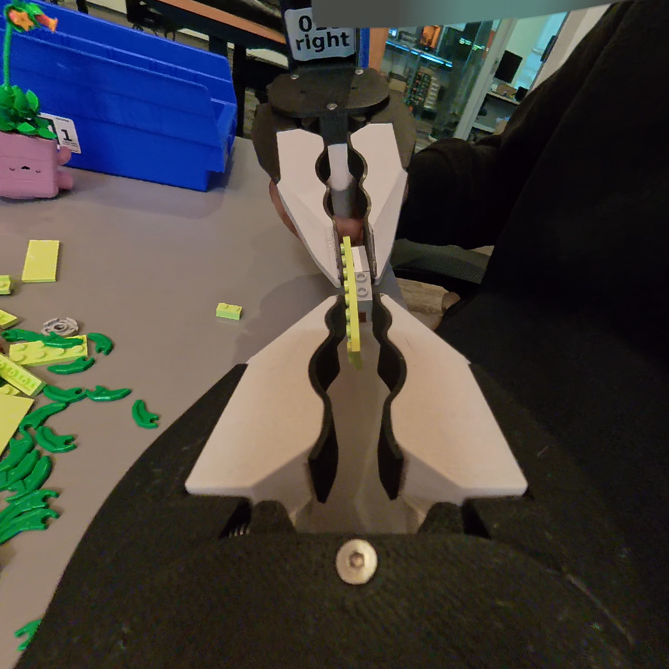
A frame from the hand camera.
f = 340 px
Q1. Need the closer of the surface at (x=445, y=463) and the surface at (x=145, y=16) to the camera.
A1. Looks like the surface at (x=445, y=463).

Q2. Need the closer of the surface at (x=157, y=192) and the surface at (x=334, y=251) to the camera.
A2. Looks like the surface at (x=334, y=251).

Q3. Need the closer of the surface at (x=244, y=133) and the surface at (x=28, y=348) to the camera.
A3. Looks like the surface at (x=28, y=348).

